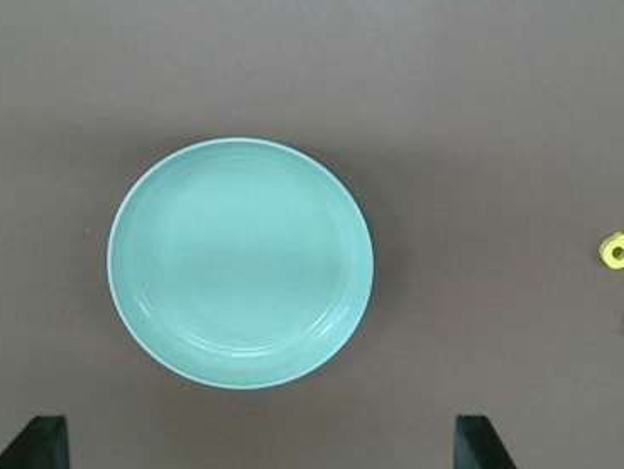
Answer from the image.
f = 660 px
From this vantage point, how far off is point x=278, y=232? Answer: 50.5 cm
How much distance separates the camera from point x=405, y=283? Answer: 52.6 cm
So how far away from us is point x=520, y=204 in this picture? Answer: 50.9 cm
